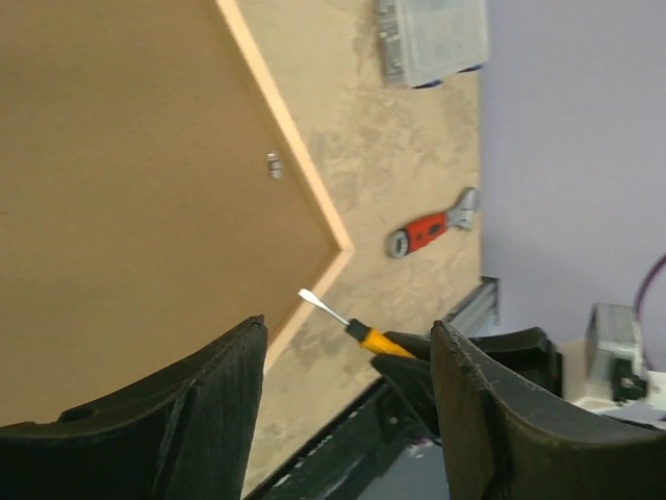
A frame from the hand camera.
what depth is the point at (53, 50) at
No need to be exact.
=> 25 cm
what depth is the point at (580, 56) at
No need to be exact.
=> 63 cm
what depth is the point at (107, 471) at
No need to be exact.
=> 6 cm
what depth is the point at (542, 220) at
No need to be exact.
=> 73 cm
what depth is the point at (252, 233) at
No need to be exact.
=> 36 cm
